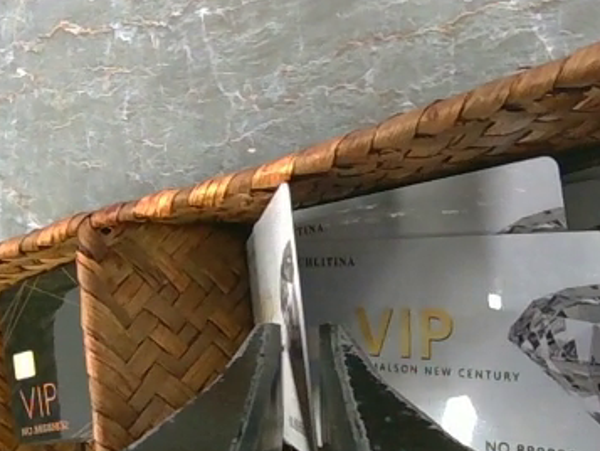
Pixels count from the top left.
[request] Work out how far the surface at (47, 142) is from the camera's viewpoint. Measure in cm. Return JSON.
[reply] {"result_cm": 31.5}
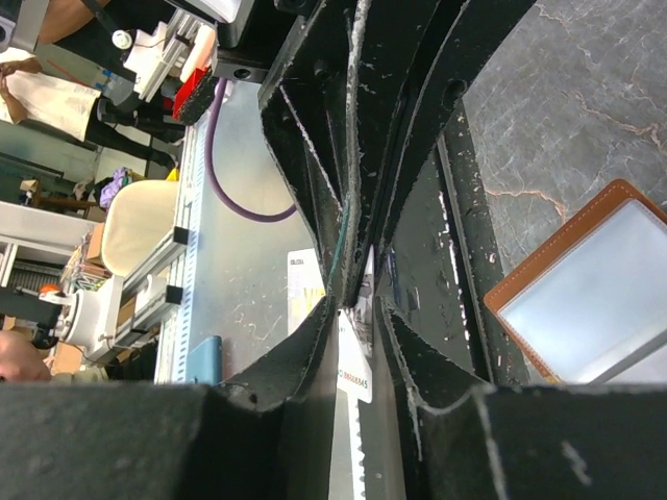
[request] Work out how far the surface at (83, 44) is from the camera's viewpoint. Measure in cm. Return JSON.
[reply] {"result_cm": 125.0}
